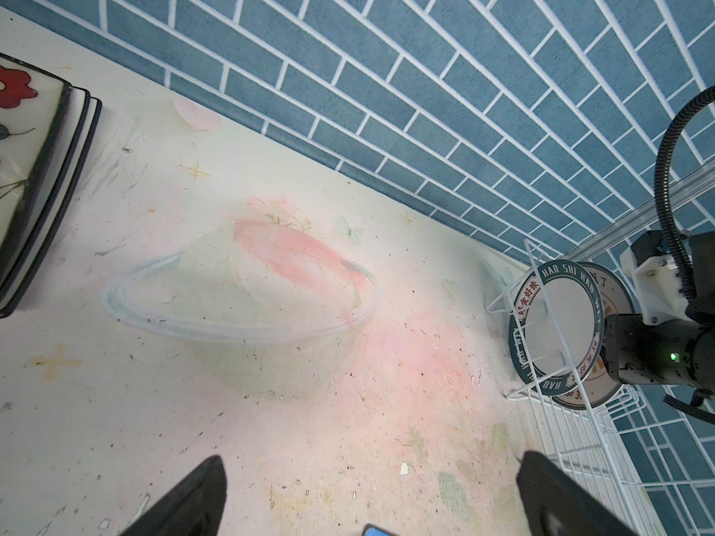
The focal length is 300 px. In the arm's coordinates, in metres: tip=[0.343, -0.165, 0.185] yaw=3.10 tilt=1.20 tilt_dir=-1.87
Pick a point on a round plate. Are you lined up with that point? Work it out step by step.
Round plate: at (569, 283)
Going straight down, the gripper lands at: (228, 512)
Gap right in the image ≈ 0.349 m
Gap up in the image ≈ 0.243 m
Image right, in the arm's axes = (cos(yaw), sin(yaw)) = (cos(3.10), sin(3.10)) = (-0.999, 0.042)
Image up, in the arm's axes = (-sin(yaw), cos(yaw)) = (-0.042, -0.999)
Move = gap right · image right + gap up · image up = 0.349 · (-0.999, 0.042) + 0.243 · (-0.042, -0.999) = (-0.359, -0.228) m
Goal = tip + move = (0.343, -0.165) + (-0.359, -0.228) = (-0.016, -0.393) m
Length of the move = √((-0.359)² + (-0.228)²) = 0.425 m
Lined up (within 0.02 m)? 0.425 ≥ 0.02, so no
